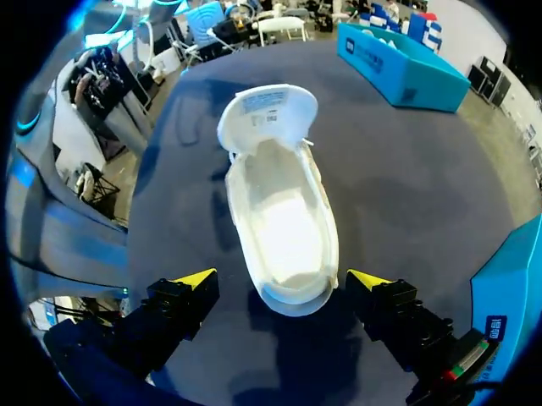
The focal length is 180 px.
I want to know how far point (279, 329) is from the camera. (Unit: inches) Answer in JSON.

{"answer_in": 7.6}

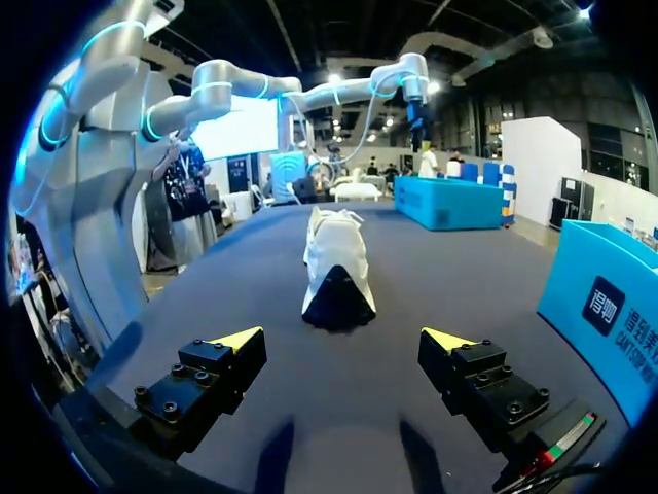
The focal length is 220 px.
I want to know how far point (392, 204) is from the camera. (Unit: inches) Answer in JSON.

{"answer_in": 39.6}

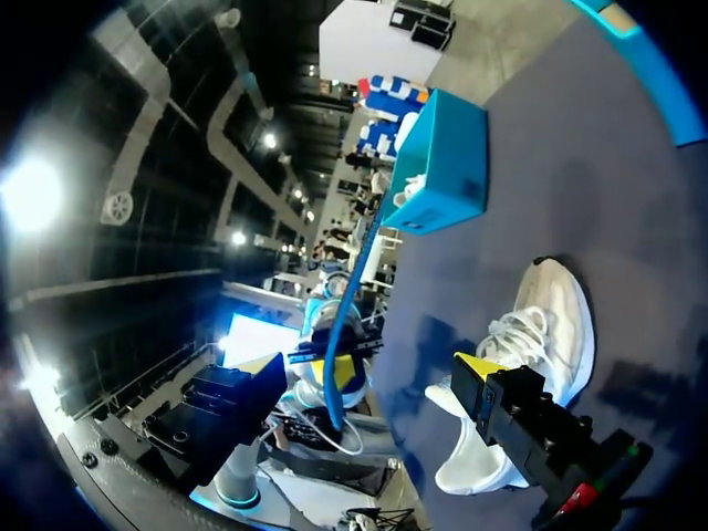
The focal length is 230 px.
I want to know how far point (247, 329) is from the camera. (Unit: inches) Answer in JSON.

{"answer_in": 70.9}

